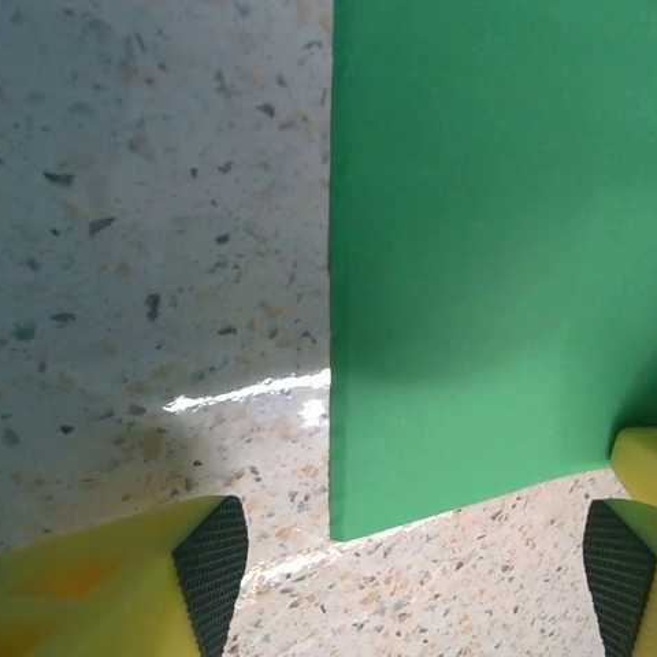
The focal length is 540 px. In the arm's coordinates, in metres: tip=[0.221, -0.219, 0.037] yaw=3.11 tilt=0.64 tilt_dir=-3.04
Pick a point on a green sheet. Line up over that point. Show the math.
Green sheet: at (535, 151)
Going straight down, the gripper lands at: (339, 448)
Gap right in the picture: about 0.046 m
Gap up in the picture: about 0.058 m
Picture right, in the arm's axes = (cos(yaw), sin(yaw)) = (cos(3.11), sin(3.11)) = (-1.000, 0.032)
Picture up, in the arm's axes = (-sin(yaw), cos(yaw)) = (-0.032, -1.000)
Move = gap right * picture right + gap up * picture up = 0.046 * (-1.000, 0.032) + 0.058 * (-0.032, -1.000) = (-0.048, -0.057) m
Target = tip + move = (0.221, -0.219) + (-0.048, -0.057) = (0.173, -0.276) m
Distance to move = sqrt((-0.048)^2 + (-0.057)^2) = 0.075 m
Lined up to begin with (within 0.02 m)? 0.075 >= 0.02, so no
